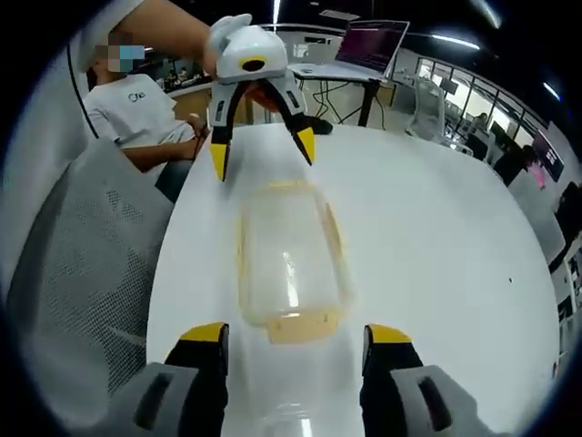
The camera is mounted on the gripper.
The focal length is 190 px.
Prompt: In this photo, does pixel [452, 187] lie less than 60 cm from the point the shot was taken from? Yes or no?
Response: Yes.

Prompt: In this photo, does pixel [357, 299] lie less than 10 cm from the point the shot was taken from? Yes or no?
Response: No.

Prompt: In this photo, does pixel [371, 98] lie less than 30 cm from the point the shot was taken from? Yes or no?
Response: No.

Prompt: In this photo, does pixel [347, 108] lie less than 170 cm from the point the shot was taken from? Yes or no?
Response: No.

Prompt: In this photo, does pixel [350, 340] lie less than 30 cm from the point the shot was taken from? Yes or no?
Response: Yes.

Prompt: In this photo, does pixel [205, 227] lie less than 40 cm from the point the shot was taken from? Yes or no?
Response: Yes.

